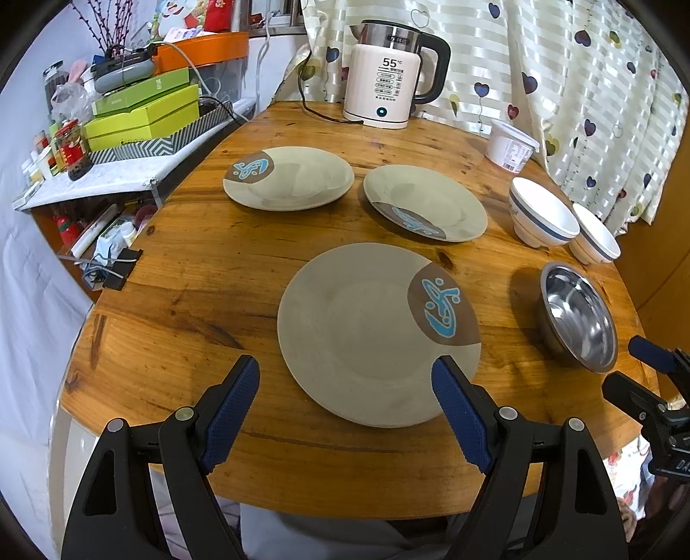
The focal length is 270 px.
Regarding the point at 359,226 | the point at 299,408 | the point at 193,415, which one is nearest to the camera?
the point at 193,415

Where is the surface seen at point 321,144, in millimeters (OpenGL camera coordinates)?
(-34, 229, -376)

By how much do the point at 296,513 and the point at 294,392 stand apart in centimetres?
8.1

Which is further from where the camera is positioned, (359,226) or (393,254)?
(359,226)

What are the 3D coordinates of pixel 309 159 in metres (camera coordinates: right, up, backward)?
(-0.043, 0.167, -0.312)

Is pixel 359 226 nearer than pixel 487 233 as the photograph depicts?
Yes

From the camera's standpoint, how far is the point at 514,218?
0.27 m

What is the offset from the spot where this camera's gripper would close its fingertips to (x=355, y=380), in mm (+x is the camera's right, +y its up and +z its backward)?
(8, -24, -32)

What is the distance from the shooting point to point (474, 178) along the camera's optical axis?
37.7cm

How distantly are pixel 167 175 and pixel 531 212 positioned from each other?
1.711 ft

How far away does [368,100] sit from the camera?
1.383 ft

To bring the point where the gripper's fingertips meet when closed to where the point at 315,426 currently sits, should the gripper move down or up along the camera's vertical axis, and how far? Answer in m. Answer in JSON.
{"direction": "down", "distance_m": 0.051}

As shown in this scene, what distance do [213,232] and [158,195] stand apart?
0.24m

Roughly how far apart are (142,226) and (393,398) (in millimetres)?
720

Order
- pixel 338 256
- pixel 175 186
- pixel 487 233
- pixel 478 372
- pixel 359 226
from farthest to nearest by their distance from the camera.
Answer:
pixel 175 186 > pixel 487 233 > pixel 359 226 > pixel 338 256 > pixel 478 372

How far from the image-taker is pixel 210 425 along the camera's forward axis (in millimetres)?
65

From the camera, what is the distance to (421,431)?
15.0 cm

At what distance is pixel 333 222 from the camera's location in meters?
0.26

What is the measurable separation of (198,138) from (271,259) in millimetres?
380

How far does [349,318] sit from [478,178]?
359 mm

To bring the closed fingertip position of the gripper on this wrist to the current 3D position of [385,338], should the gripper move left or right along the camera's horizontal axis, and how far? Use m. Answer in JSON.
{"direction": "right", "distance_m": 0.031}

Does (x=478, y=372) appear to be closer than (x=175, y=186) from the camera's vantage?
Yes

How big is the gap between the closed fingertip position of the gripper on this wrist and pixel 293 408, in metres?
0.06

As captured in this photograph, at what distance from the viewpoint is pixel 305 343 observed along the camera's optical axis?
0.17m

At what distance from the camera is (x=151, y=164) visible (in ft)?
1.07

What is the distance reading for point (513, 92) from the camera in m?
0.48

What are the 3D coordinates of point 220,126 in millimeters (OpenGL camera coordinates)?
(-267, 354, -455)
